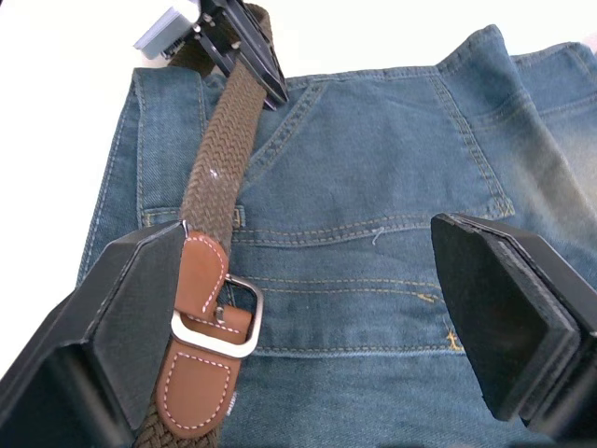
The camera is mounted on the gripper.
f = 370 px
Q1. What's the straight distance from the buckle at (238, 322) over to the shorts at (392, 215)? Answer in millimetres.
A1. 124 mm

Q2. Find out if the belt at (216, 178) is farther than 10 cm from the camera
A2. yes

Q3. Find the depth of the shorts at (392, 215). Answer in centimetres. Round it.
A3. 22 cm

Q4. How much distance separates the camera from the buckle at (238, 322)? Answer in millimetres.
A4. 137 mm

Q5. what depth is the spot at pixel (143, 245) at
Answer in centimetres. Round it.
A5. 7 cm

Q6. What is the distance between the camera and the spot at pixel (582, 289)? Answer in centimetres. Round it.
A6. 6 cm

